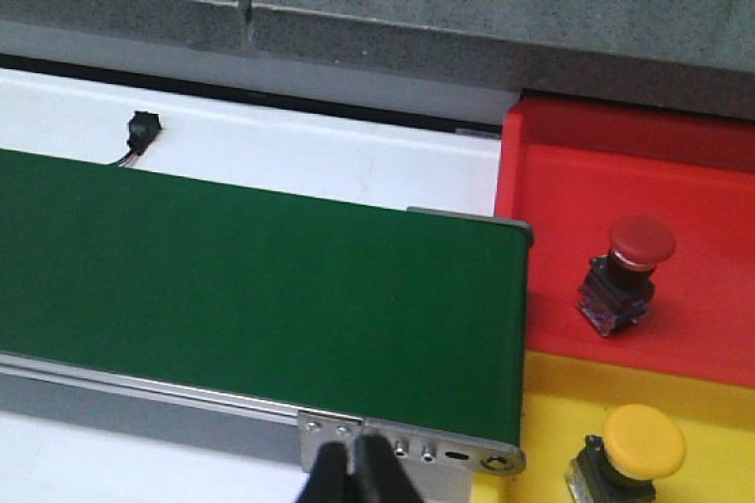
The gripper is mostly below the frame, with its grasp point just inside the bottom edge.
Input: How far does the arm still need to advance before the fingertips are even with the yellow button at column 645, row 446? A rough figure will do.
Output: 18 cm
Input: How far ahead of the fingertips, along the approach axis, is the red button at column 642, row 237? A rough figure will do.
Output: 29 cm
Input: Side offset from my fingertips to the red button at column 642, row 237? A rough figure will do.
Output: Right: 17 cm
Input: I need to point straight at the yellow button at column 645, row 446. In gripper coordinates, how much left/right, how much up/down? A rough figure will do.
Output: Right: 13 cm / down: 10 cm
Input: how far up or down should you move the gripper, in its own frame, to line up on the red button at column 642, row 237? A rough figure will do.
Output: Down: 3 cm
